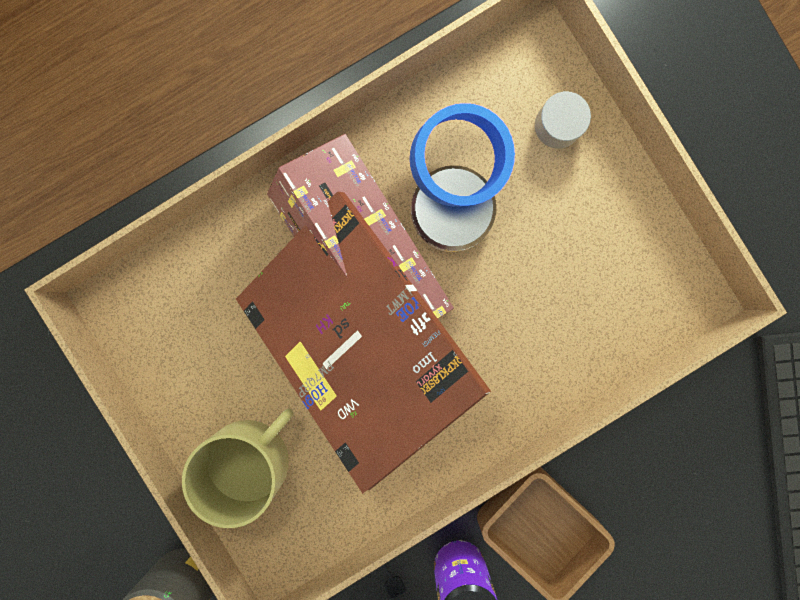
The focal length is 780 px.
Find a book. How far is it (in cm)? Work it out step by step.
Location: (360, 347)
Endpoints: (283, 248), (427, 442)
Size in pixels = √((427 − 283)² + (442 − 248)²) = 242 px
Physical size ≈ 22.8 cm
Distance = focal length × physical size / size in pixels = 780 × 22.8 / 242 = 73.5 cm
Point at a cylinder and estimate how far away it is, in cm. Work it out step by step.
Location: (562, 120)
Endpoints: (541, 141), (582, 99)
Size in pixels = √((582 − 541)² + (141 − 99)²) = 59 px
Physical size ≈ 5.6 cm
Distance = focal length × physical size / size in pixels = 780 × 5.6 / 59 = 74.0 cm
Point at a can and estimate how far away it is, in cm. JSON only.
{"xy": [453, 220], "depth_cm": 77.7}
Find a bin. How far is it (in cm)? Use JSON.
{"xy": [545, 534], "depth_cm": 81.2}
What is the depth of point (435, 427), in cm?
67.6
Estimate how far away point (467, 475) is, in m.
0.81
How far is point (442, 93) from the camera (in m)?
0.81
